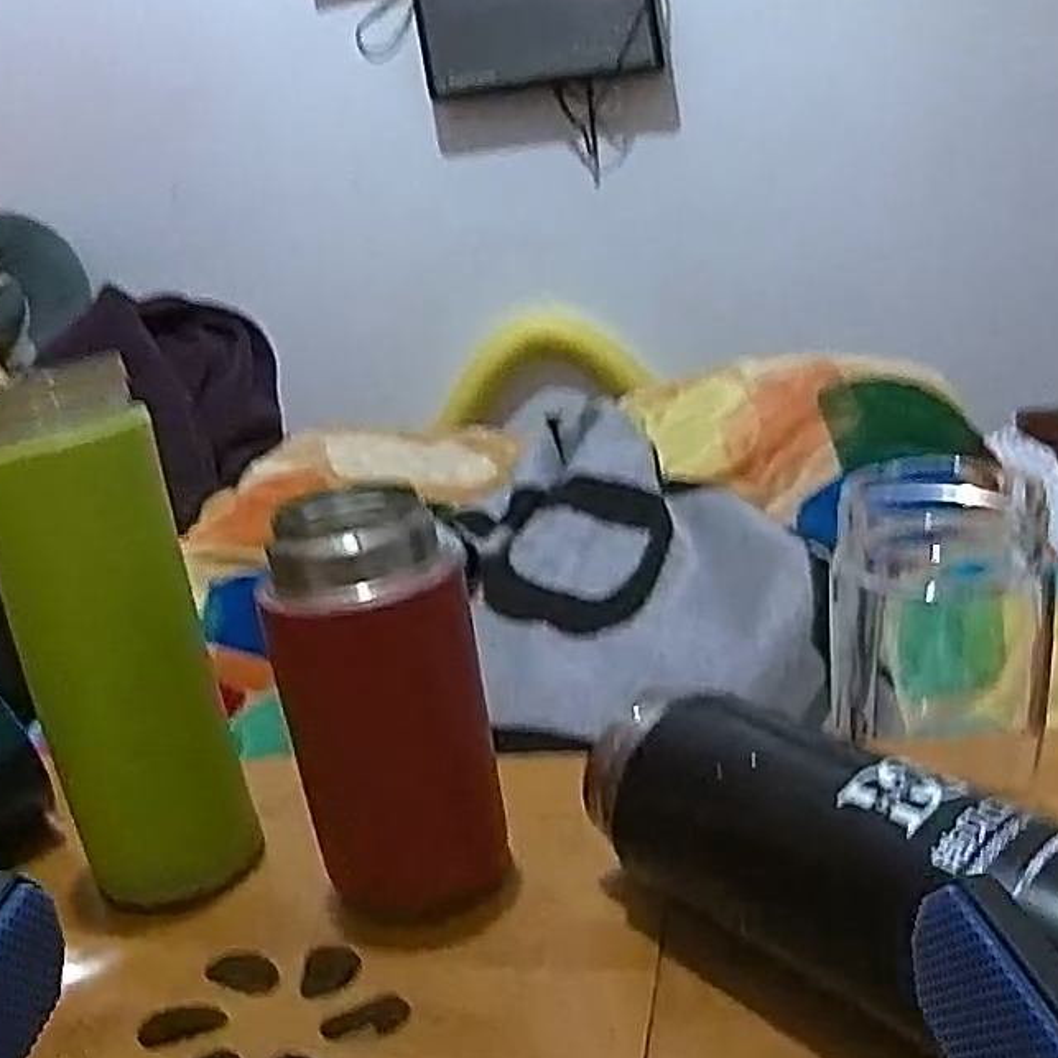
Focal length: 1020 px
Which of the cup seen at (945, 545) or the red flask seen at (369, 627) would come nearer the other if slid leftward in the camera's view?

the cup

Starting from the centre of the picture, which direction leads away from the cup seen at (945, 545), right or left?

left

